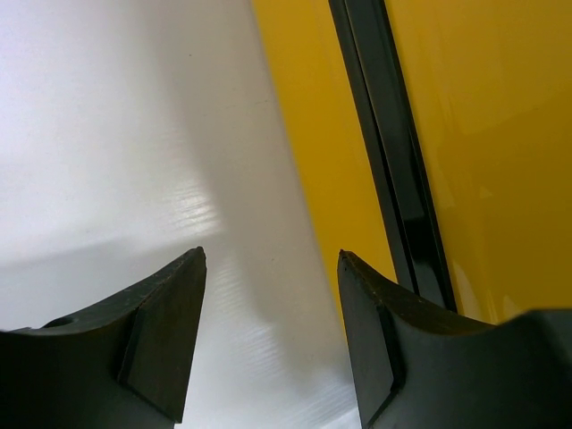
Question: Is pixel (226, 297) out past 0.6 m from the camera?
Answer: No

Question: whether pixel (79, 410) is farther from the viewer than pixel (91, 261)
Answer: No

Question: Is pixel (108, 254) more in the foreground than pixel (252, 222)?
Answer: Yes

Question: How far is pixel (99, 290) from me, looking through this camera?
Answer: That's 0.201 m.

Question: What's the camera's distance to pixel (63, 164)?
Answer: 0.192 m from the camera.

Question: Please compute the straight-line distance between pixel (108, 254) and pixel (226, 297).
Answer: Approximately 0.077 m.

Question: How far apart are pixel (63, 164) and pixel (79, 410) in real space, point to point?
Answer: It comes to 0.169 m.

